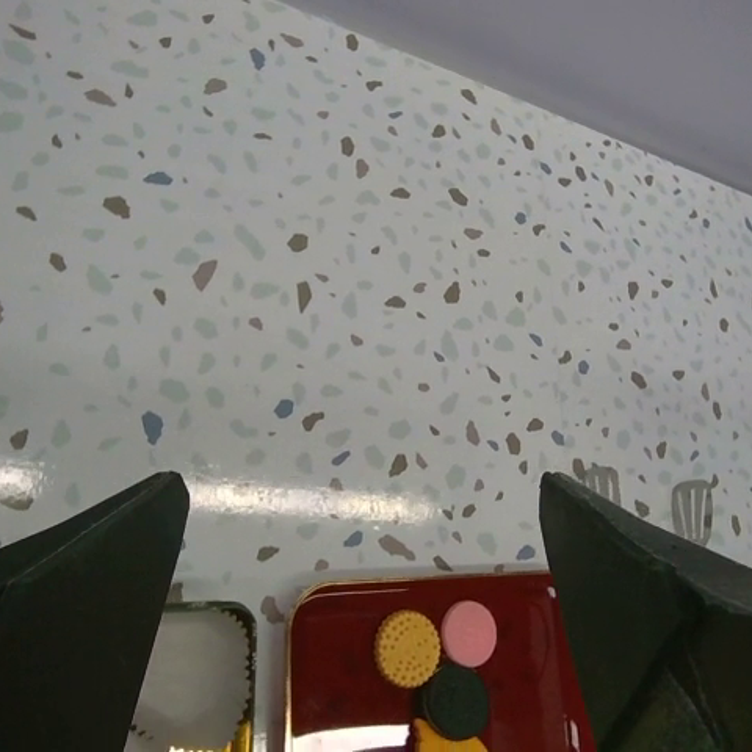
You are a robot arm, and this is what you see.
**Compared to the pink cookie, is the red tray @ (343, 708) more to the left or to the right in this photo?**
left

**Assess: does a 0.009 m forward motion of the gripper leave the fingertips short of the red tray @ (343, 708)? Reply YES or NO.**
YES.

**Would the gripper's fingertips stop short of the pink cookie on a forward move of 0.1 m? Reply YES or NO.**
NO.

